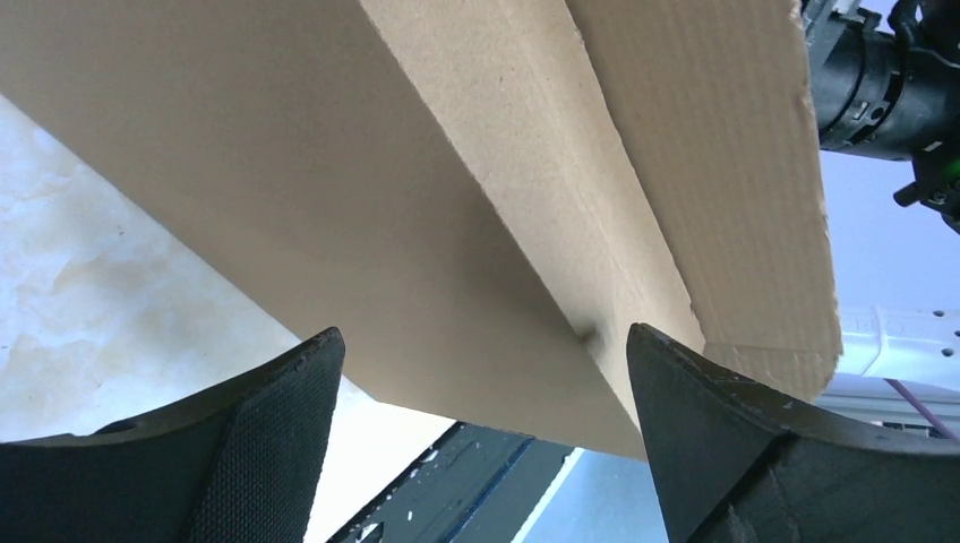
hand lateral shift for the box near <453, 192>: 0.8 centimetres to the left
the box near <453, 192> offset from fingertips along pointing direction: 0.7 centimetres
